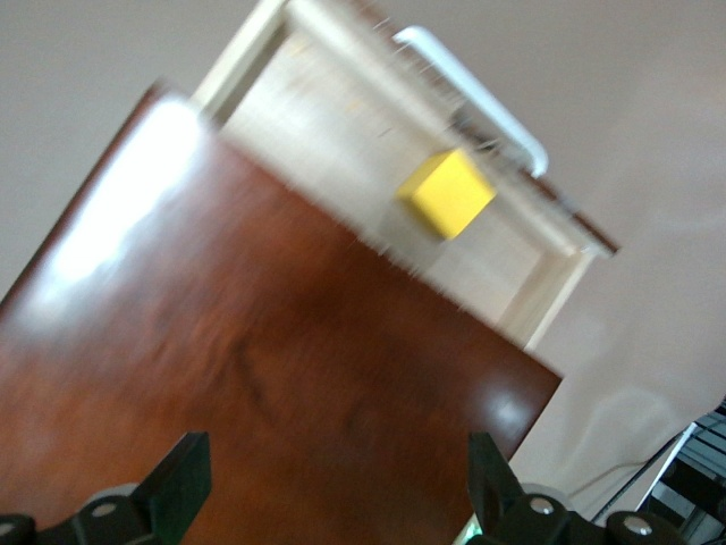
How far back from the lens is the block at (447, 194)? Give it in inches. 14.2 in.
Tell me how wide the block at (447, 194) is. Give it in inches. 2.5 in.
